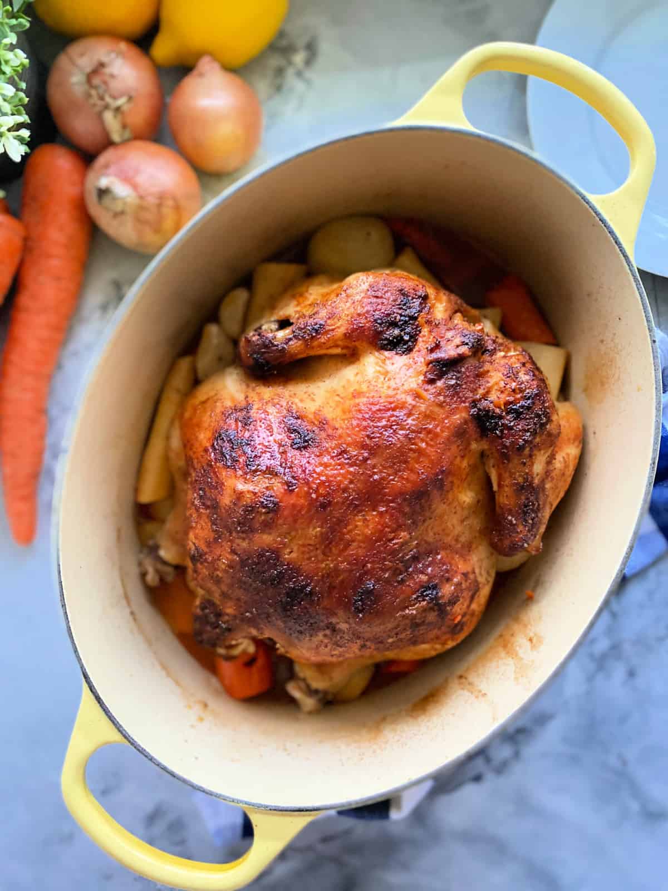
Query: Say the depth of the onion with papery skin at (216, 118). Reply in plain English.
Result: The camera's distance to the onion with papery skin at (216, 118) comes out to 618 mm.
Query: How far does the camera sit from the pot side handle loop at (573, 82)? Reply in plain English.
Result: The range from the camera to the pot side handle loop at (573, 82) is 531 mm.
Query: I need the length of the pot side handle loop at (573, 82). Reply in plain English.
Result: At its longest, the pot side handle loop at (573, 82) measures roughly 102 mm.
Query: What size is the parsnip piece at (160, 434) along its longest edge? Reply in plain English.
Result: Based on the photo, the length of the parsnip piece at (160, 434) is estimated at 80 mm.
Query: checking depth order, the whole roasted chicken or the roasted carrot chunk at (449, 258) nearer the camera? Reply in plain English.
Result: Of the whole roasted chicken and the roasted carrot chunk at (449, 258), the one in front from the camera's view is the whole roasted chicken.
